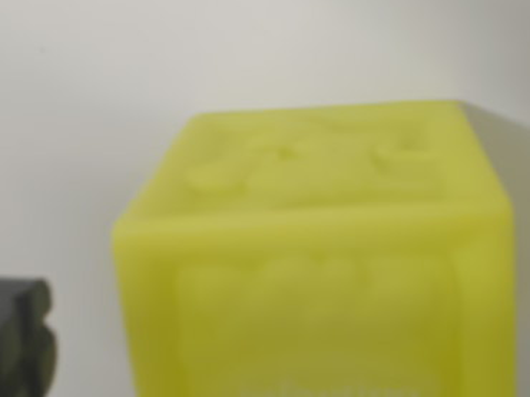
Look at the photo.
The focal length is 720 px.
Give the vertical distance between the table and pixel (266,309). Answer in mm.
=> It's 49 millimetres up.
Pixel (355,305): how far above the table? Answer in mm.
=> Its height is 50 millimetres.
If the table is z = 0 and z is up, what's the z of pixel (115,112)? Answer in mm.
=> It's 0 millimetres up.
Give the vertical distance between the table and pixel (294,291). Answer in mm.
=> It's 49 millimetres up.
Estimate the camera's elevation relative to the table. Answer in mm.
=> It's 138 millimetres up.
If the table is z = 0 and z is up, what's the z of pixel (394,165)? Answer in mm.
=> Its height is 32 millimetres.
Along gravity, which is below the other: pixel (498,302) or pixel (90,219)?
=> Pixel (90,219) is lower.
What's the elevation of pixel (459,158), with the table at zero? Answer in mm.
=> It's 31 millimetres up.
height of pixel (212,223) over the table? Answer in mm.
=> Its height is 47 millimetres.
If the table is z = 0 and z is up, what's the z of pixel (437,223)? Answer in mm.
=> Its height is 50 millimetres.
